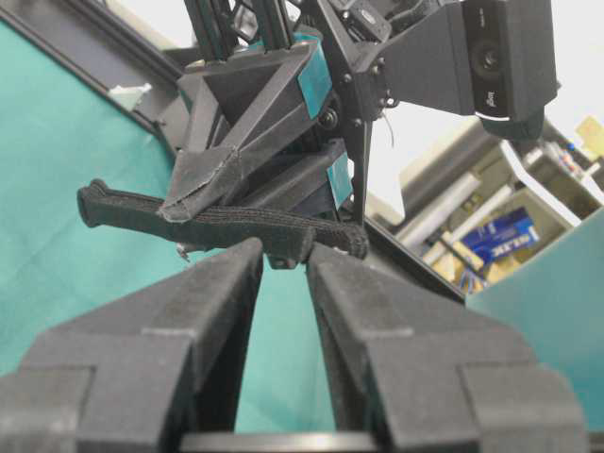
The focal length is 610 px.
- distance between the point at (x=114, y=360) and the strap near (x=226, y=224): 9.7cm.
